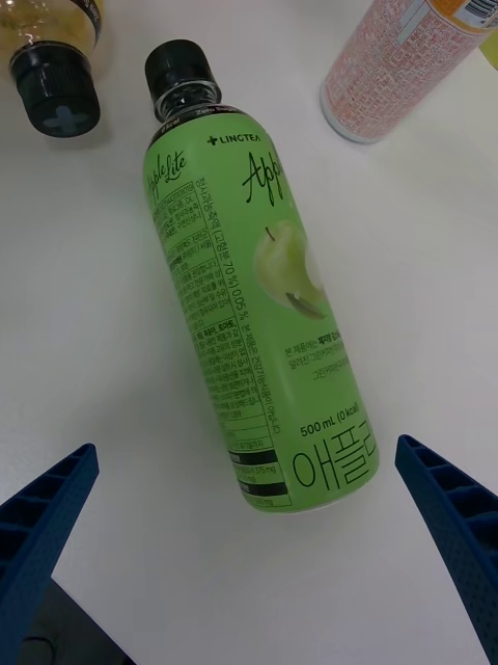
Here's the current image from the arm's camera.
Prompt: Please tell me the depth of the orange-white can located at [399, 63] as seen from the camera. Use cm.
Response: Looks like 19.5 centimetres.

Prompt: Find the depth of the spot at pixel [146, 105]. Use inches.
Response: It's roughly 8.6 inches from the lens.

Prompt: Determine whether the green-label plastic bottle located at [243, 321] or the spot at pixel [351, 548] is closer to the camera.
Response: Going with the green-label plastic bottle located at [243, 321].

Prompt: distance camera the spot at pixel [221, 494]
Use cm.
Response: Estimated at 20.3 centimetres.

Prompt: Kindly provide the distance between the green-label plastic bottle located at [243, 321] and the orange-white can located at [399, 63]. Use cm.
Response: Around 15.2 centimetres, point to point.

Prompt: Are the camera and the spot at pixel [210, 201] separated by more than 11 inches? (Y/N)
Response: N.

